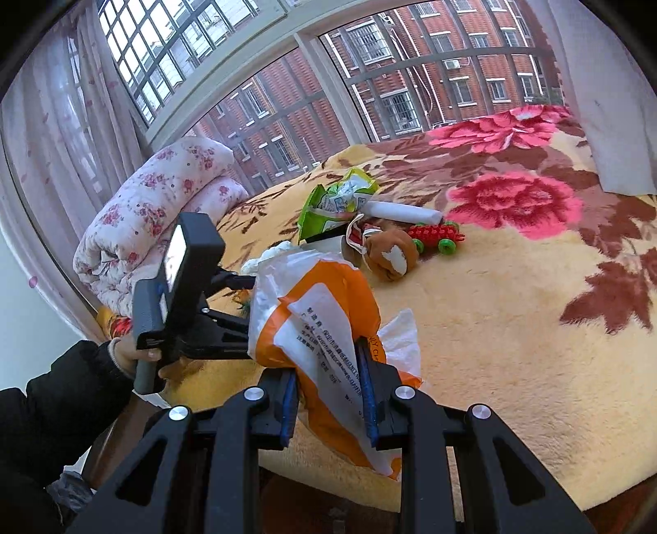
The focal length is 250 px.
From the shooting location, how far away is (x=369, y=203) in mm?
346

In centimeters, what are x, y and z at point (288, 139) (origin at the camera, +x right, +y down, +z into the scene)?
(-15.3, -52.3, 78.7)

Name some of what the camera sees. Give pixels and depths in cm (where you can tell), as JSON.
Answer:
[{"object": "barred window", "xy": [288, 102]}, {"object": "rolled white paper", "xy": [405, 213], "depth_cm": 30.9}, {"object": "rolled floral quilt", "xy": [156, 213], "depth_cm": 52.2}]

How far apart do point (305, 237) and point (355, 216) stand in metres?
0.07

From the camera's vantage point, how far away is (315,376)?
0.309 ft

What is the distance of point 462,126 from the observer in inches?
18.28

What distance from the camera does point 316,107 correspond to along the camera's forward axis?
2.192 feet

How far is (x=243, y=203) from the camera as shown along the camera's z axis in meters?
0.77

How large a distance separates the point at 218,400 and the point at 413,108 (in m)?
0.81

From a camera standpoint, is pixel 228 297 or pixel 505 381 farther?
pixel 228 297

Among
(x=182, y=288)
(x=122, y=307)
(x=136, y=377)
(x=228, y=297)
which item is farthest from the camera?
(x=122, y=307)

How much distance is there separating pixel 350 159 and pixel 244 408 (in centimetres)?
64.3

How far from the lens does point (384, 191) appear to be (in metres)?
0.41

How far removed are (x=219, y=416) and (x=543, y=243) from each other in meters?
0.30

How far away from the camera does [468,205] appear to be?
0.956ft

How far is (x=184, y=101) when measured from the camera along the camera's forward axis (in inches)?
22.79

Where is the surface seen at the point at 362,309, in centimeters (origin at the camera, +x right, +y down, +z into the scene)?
(1.4, 1.1, 10.9)

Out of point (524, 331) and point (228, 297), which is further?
point (228, 297)
